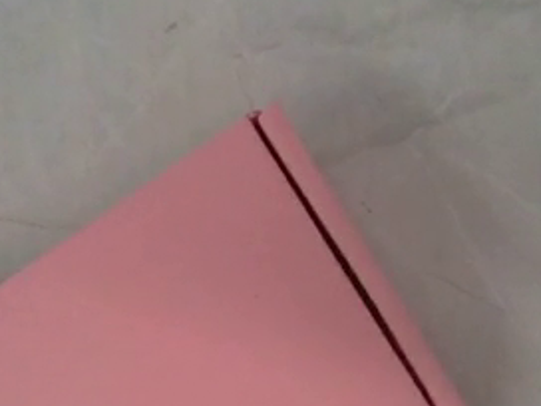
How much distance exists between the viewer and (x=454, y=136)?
0.224m

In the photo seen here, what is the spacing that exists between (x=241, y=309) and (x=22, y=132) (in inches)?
4.34

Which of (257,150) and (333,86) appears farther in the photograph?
(333,86)

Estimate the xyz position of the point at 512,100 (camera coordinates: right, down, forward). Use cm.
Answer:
(6.7, -2.8, 22.3)

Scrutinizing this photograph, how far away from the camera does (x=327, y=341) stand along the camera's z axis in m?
0.176

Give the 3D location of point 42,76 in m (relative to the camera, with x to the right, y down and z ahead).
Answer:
(-0.072, -0.039, 0.253)

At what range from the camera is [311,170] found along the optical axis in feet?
0.610

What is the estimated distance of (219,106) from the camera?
23.9cm

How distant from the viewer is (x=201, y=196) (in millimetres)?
189

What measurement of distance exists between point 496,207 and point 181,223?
0.289 ft

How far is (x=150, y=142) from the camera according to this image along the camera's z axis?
242 millimetres

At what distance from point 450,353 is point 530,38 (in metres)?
0.090

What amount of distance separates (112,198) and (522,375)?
5.11 inches

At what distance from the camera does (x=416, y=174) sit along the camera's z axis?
22.4cm

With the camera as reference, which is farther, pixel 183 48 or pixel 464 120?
pixel 183 48

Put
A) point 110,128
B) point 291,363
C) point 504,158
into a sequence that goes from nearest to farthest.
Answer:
1. point 291,363
2. point 504,158
3. point 110,128

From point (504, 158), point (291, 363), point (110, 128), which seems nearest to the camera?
point (291, 363)

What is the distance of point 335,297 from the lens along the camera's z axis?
178 mm

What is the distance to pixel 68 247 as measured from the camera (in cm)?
19.4

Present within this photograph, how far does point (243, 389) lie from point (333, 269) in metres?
0.035

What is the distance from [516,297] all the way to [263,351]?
0.076 meters

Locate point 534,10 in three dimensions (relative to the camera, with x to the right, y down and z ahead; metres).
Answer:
(0.073, -0.052, 0.226)

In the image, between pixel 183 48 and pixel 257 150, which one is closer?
pixel 257 150
